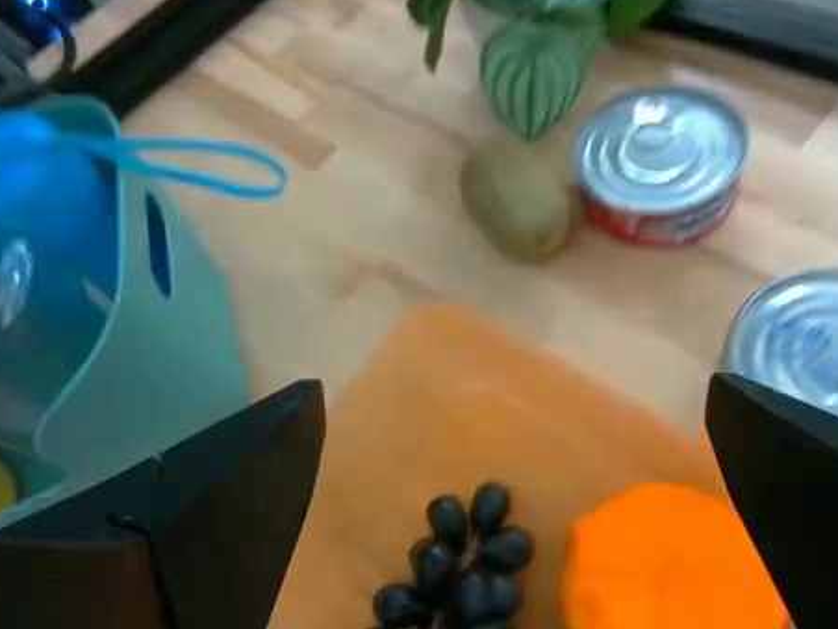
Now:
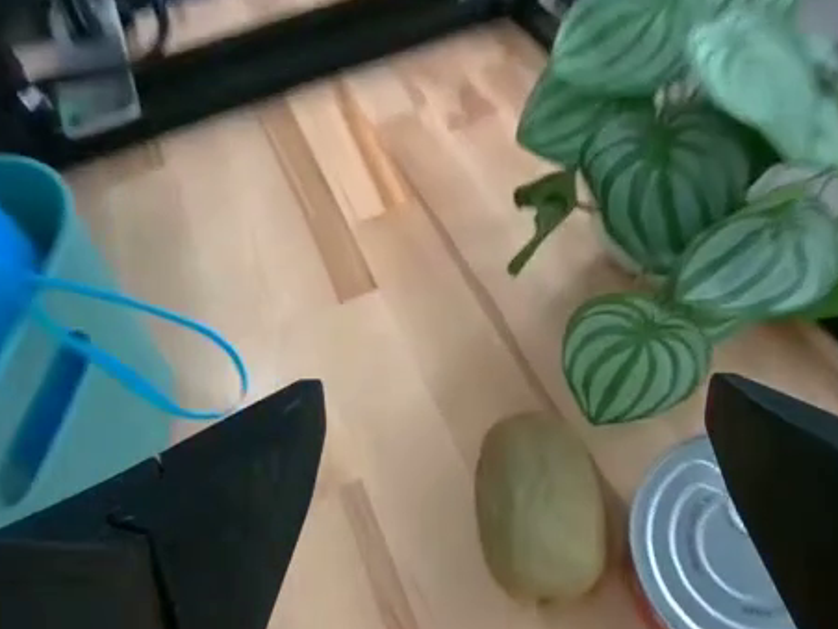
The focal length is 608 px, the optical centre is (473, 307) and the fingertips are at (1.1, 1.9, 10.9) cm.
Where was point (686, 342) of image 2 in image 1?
[563, 43]
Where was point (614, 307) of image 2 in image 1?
[505, 39]
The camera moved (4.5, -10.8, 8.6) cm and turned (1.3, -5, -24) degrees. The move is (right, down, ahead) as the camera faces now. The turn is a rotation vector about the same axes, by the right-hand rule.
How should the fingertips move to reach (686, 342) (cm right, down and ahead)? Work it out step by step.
In image 1: (563, 43)
Lens distortion: small
Corrected for the turn = (563, 43) rotated by (-1.3, 5, 24) degrees = (715, 124)
Parallax in y = 124 - 342 = -218 px
Pixels from centre = 124 - 307 = -183 px
Depth = (focal length × move down - pixels from centre × move ahead) / parallax = (608 × (-10.8) - (-183) × 8.6) / (-218) = (-6566.4 - (-1573.8)) / (-218) = -4992.6 / (-218) = 22.9 cm
Right of the camera = (x - centre x) × depth / focal length = (686 - 473) × 22.9 / 608 = 8.0 cm
Down from the camera = (y - centre y) × depth / focal length = (342 - 307) × 22.9 / 608 = 1.3 cm
Offset = (right, down, depth) - fingertips = (8.0, 1.3, 22.9) - (1.1, 1.9, 10.9) = (6.9, -0.6, 12.0) cm
Between the fingers? no
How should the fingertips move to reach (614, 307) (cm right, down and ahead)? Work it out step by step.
In image 1: (505, 39)
Lens distortion: small
Corrected for the turn = (505, 39) rotated by (-1.3, 5, 24) degrees = (661, 98)
Parallax in y = 98 - 307 = -209 px
Pixels from centre = 98 - 307 = -209 px
Depth = (focal length × move down - pixels from centre × move ahead) / parallax = (608 × (-10.8) - (-209) × 8.6) / (-209) = (-6566.4 - (-1797.4)) / (-209) = -4769 / (-209) = 22.8 cm
Right of the camera = (x - centre x) × depth / focal length = (614 - 473) × 22.8 / 608 = 5.3 cm
Down from the camera = (y - centre y) × depth / focal length = (307 - 307) × 22.8 / 608 = 0.0 cm
Offset = (right, down, depth) - fingertips = (5.3, 0.0, 22.8) - (1.1, 1.9, 10.9) = (4.2, -1.9, 11.9) cm
Between the fingers? no
